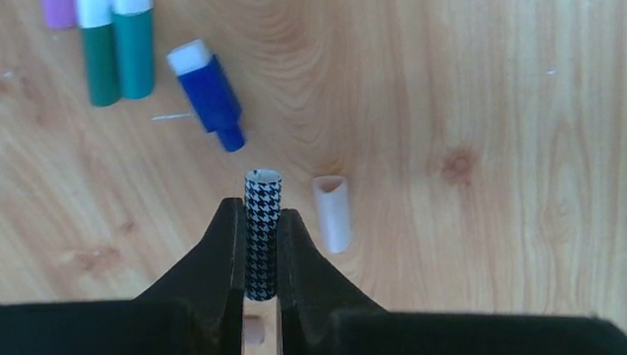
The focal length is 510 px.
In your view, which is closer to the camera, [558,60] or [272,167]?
[558,60]

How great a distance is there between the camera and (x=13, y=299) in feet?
0.856

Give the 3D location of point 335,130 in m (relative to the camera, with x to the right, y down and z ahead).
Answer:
(0.007, -0.017, 0.187)

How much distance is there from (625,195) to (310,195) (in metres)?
0.113

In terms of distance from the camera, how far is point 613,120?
0.176 metres

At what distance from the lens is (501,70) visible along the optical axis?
16.9 centimetres

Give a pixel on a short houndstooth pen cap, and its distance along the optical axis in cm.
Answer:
(263, 247), 12.1 cm

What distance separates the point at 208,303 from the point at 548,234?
166 millimetres

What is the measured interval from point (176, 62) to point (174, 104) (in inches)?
0.97

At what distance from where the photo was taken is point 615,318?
0.746 ft

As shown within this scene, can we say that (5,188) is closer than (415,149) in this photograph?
No

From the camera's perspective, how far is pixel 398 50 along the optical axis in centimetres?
16.8

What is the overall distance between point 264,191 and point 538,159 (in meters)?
0.110

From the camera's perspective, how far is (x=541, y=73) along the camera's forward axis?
0.169 m

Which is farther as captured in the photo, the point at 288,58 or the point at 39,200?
the point at 39,200

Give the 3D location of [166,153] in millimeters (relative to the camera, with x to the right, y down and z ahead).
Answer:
(-59, -10, 199)

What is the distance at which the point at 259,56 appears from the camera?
6.80 inches

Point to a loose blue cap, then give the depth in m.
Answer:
(208,94), 0.170 m

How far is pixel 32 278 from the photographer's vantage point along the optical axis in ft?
0.820

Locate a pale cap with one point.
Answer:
(331, 213)
